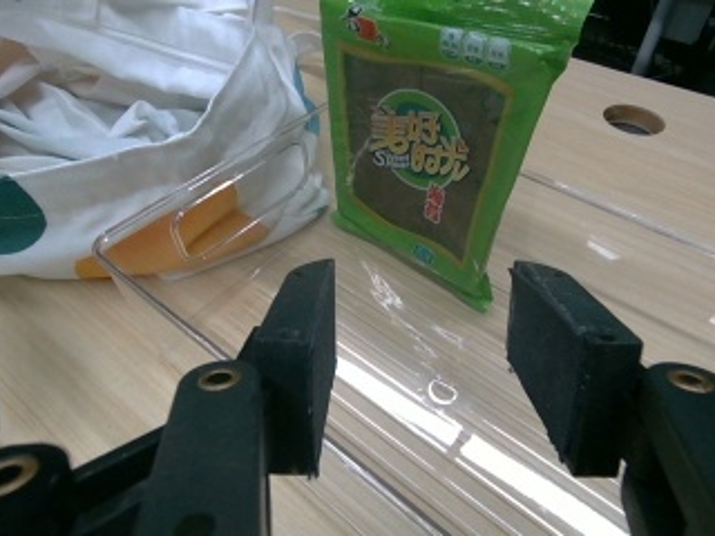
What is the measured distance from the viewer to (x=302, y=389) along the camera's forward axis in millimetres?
75

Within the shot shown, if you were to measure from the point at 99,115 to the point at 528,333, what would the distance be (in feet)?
1.342

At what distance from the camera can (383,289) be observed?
0.905 ft

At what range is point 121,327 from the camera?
26.3 cm

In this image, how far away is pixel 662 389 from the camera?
0.065 metres

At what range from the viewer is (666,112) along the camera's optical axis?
39.9cm

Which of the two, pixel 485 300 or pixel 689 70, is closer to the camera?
pixel 485 300

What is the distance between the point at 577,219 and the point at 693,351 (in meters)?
0.107

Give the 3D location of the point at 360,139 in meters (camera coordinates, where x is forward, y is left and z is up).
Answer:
(0.245, -0.002, 0.065)

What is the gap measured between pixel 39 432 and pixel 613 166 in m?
0.387

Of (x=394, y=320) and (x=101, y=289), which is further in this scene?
(x=101, y=289)

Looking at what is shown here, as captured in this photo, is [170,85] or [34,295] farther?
[170,85]

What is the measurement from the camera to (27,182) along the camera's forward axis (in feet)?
0.670

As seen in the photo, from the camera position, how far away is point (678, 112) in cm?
39.9

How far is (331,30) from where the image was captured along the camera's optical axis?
21.4cm

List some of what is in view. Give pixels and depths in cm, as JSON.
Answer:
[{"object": "packet", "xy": [434, 135], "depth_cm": 21.5}]

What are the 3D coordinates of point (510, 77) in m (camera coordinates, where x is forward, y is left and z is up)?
(0.177, -0.057, 0.071)
